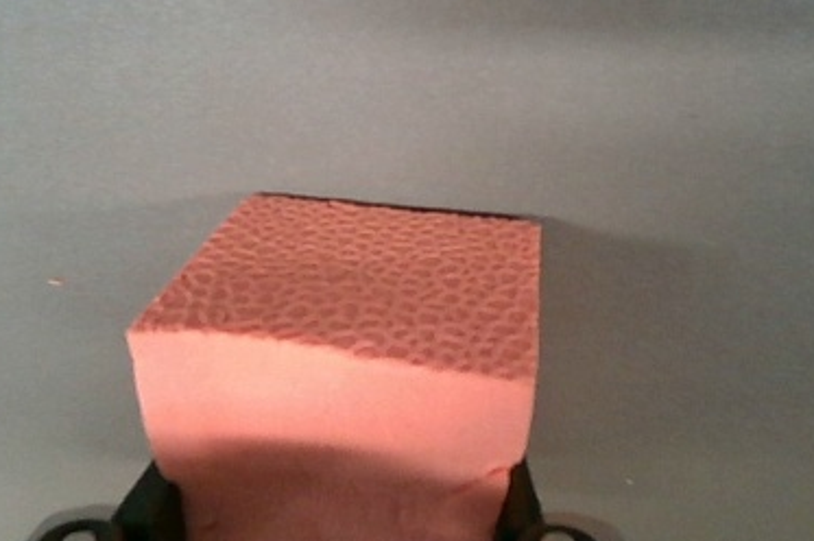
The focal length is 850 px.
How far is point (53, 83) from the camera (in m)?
0.171
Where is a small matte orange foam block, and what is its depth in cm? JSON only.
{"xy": [334, 363], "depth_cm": 11.8}
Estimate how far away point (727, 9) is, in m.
0.152
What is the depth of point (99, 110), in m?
0.172
